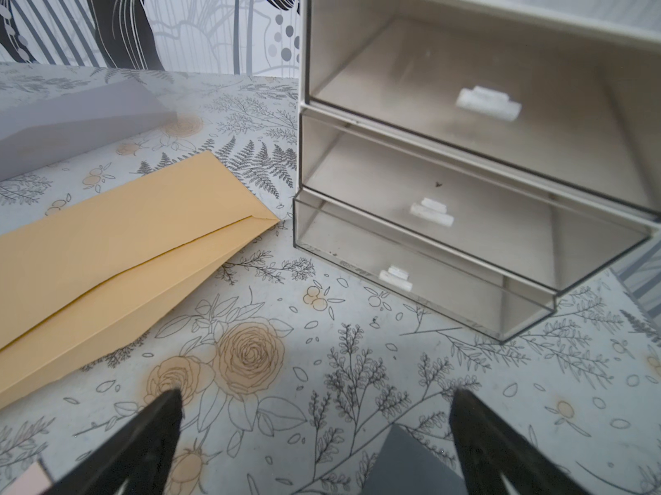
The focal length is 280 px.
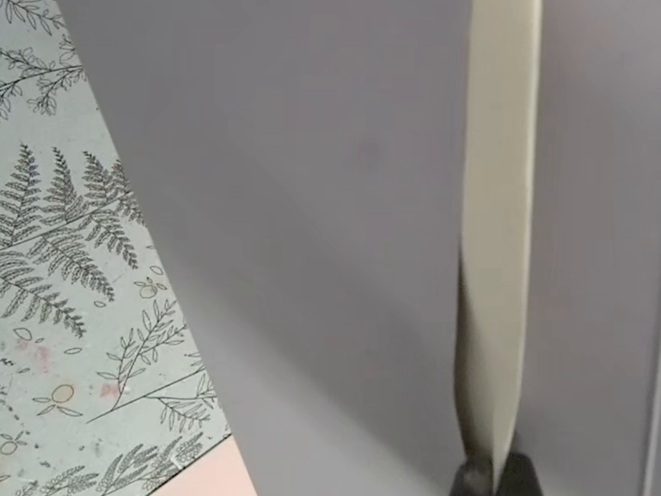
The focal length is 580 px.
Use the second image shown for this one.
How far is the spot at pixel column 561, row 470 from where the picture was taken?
8.8cm.

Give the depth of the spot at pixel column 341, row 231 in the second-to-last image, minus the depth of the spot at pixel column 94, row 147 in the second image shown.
-16.7cm.

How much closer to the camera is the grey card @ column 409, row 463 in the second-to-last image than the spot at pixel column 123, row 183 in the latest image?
21.2cm.

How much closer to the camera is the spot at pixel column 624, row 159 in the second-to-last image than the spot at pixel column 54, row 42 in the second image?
23.3cm.

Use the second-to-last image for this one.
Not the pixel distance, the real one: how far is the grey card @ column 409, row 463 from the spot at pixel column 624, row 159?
14.4cm.

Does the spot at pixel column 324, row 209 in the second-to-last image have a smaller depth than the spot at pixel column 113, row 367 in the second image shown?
Yes.

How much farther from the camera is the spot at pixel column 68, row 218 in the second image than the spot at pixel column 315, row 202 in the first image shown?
16.9cm.

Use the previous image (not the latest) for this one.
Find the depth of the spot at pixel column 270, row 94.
33.6cm.

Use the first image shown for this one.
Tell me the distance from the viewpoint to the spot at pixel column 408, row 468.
13.5cm.

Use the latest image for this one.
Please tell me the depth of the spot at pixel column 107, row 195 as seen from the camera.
34.6cm.

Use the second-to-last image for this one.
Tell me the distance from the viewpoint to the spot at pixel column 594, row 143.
9.8cm.

